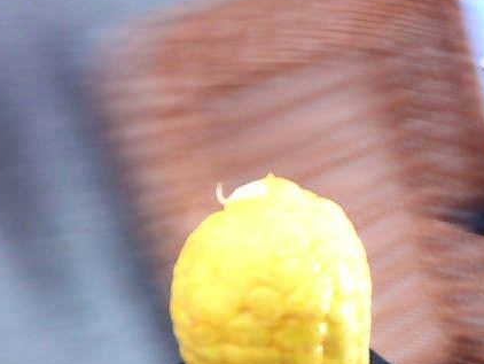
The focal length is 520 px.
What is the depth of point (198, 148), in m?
0.349
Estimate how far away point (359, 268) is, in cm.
10.9
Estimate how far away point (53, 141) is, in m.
0.332
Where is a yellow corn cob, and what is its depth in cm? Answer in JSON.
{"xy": [271, 292], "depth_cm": 10.0}
